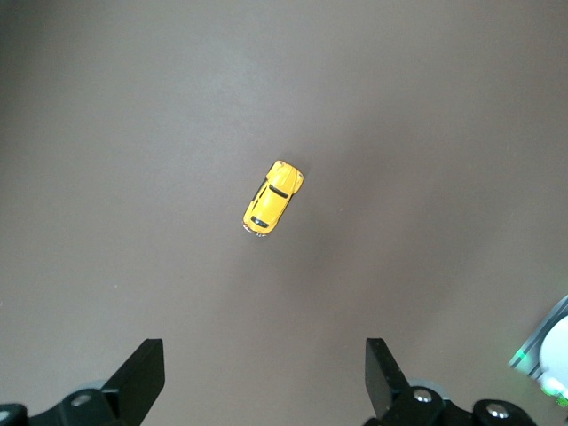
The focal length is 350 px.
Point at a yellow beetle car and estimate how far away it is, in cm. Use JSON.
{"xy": [282, 181], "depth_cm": 45.9}
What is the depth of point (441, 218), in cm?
52.0
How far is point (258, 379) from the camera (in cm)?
56.6
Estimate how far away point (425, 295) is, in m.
0.548
